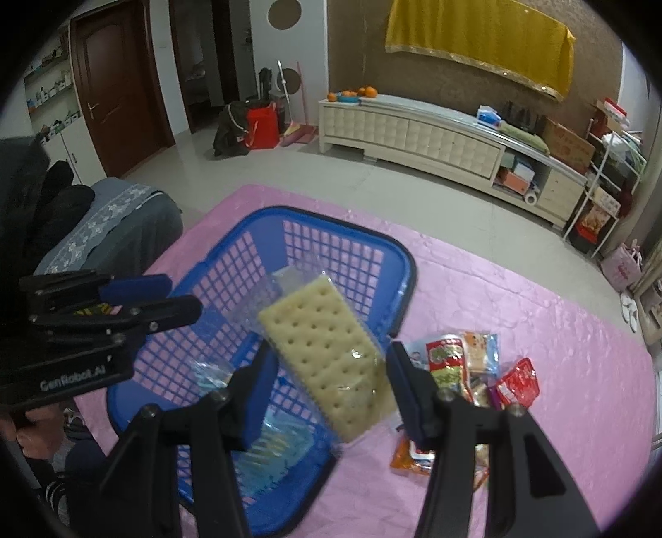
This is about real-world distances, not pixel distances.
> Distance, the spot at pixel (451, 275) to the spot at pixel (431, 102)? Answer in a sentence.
A string stretched from the spot at pixel (451, 275) to the spot at pixel (431, 102) would measure 59.8 inches.
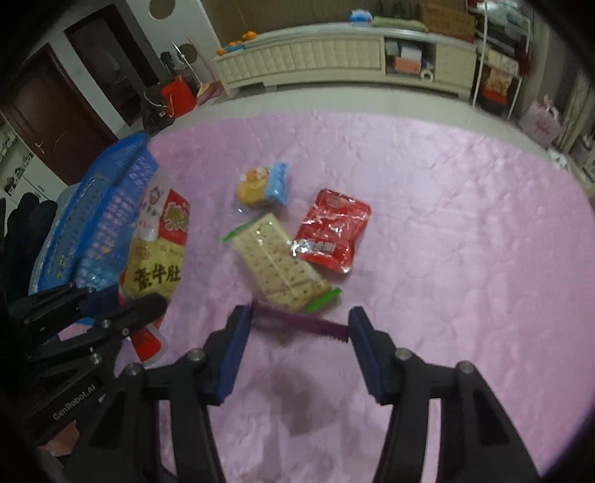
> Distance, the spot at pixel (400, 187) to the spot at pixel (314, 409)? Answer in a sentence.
A string stretched from the spot at pixel (400, 187) to the spot at pixel (314, 409) would measure 10.1 inches.
